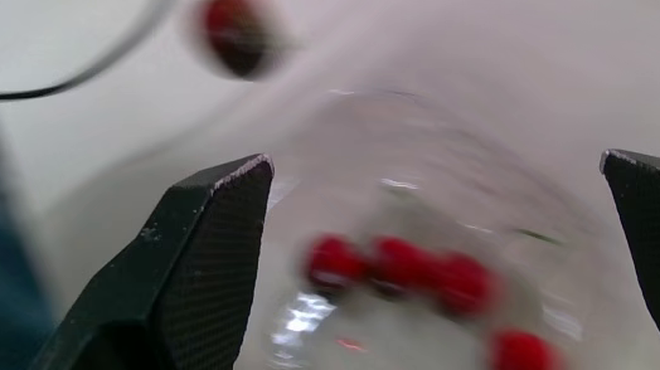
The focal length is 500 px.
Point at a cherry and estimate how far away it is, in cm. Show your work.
Location: (527, 366)
Edges: (490, 363), (561, 363)
Span in pixels = 561 − 490 = 71 px
Real span ≈ 2.9 cm
Distance = focal length × real span ÷ span in pixels = 500 × 2.9 ÷ 71 = 20.4 cm
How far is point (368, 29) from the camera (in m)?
0.363
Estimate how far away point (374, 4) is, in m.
0.376
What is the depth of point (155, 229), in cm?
6.7
